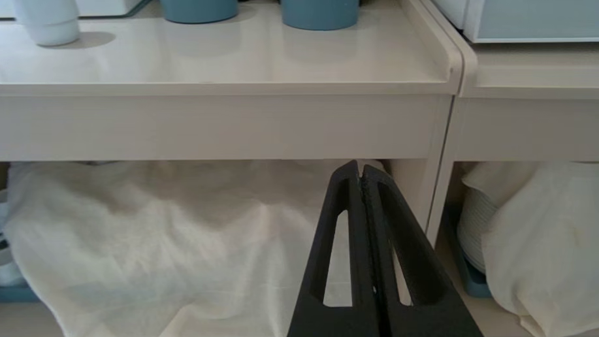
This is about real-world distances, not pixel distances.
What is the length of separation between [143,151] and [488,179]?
1.885 feet

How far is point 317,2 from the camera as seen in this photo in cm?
61.3

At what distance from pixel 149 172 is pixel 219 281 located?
245mm

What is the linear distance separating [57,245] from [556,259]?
914mm

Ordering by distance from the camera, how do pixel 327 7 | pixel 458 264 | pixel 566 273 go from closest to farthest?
pixel 327 7 < pixel 566 273 < pixel 458 264

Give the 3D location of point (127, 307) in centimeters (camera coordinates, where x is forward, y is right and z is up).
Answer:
(81.0, -33.0, -26.6)

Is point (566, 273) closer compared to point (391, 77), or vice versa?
point (391, 77)

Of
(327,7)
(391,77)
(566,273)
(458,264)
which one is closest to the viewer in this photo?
(391,77)

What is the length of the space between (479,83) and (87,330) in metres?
0.774

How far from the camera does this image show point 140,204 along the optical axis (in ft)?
2.527

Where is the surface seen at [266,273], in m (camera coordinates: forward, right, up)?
(0.749, -0.057, -0.187)

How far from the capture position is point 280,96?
0.485m

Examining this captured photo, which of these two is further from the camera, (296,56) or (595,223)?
(595,223)

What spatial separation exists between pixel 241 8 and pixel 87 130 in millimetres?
351

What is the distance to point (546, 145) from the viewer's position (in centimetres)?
50.9

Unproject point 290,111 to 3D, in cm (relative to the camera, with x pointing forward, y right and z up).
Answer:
(49.4, -1.0, 6.6)

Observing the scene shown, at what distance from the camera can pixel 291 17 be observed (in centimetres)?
64.0

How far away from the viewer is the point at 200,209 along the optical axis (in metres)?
0.752

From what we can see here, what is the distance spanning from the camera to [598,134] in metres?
0.495

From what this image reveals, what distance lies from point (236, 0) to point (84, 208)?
1.522 ft

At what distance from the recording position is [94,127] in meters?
0.518

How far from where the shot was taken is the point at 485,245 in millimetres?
743

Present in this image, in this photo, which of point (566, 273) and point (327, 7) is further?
point (566, 273)
